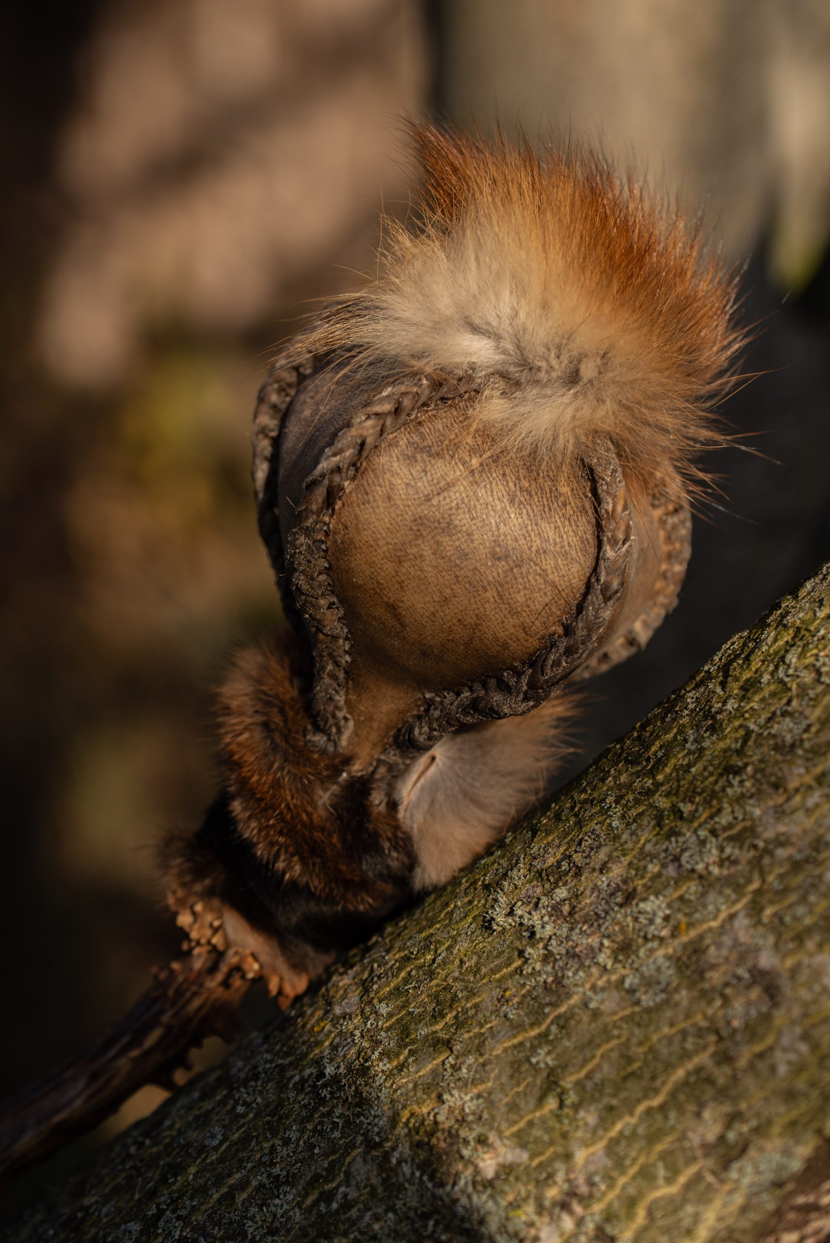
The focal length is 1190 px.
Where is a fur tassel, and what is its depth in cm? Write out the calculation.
Position in the image: (551, 301)
Opposite edges: (383, 223), (727, 387)
Apparent size = √((727 − 383)² + (387 − 223)²) = 381 px
Real size ≈ 7.2 cm
Distance from the camera = focal length × real size / apparent size = 1190 × 7.2 / 381 = 22.5 cm
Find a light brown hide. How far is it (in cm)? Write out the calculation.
Position in the image: (451, 564)
Opposite edges: (351, 753), (511, 455)
Apparent size = √((511 − 351)² + (753 − 455)²) = 338 px
Real size ≈ 6.3 cm
Distance from the camera = focal length × real size / apparent size = 1190 × 6.3 / 338 = 22.2 cm
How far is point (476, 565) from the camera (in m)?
0.219
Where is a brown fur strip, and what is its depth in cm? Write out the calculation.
Position in the image: (286, 815)
Opposite edges: (229, 679), (328, 920)
Apparent size = √((328 − 229)² + (920 − 679)²) = 261 px
Real size ≈ 5.9 cm
Distance from the camera = focal length × real size / apparent size = 1190 × 5.9 / 261 = 26.9 cm
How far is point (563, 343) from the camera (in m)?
0.220
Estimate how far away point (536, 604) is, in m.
0.223
